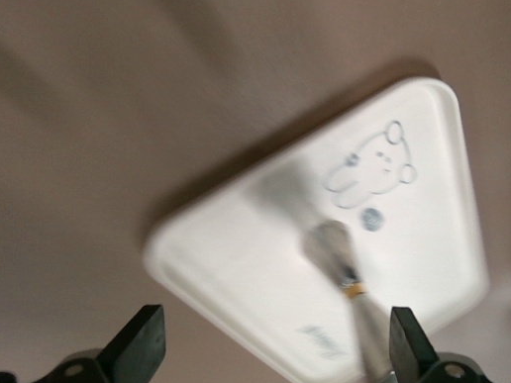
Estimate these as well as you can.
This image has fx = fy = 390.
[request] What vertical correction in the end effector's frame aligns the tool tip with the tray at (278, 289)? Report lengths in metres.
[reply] Down 0.034 m.
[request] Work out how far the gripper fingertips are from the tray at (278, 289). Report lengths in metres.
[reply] Approximately 0.144 m.
